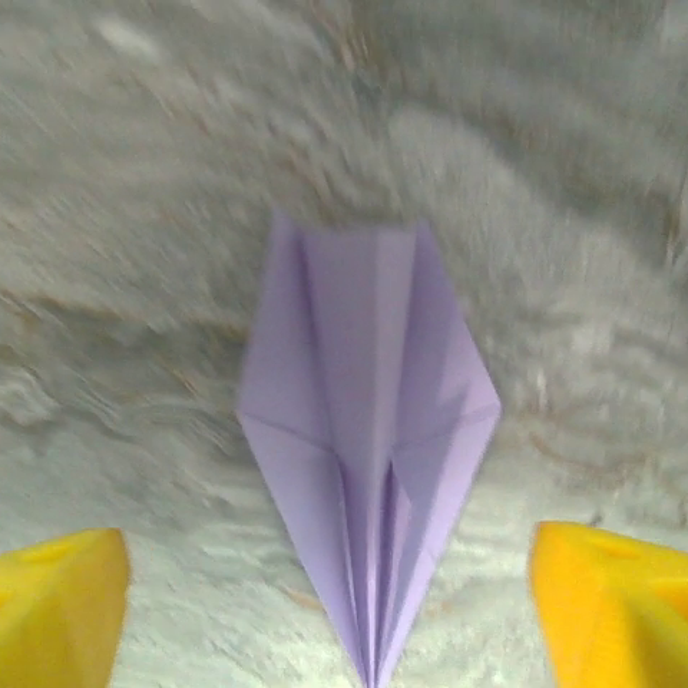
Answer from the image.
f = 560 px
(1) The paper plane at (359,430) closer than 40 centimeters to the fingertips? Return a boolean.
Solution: true
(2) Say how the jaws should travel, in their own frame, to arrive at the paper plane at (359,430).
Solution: right by 1.5 centimeters / down by 7.2 centimeters / forward by 14.3 centimeters
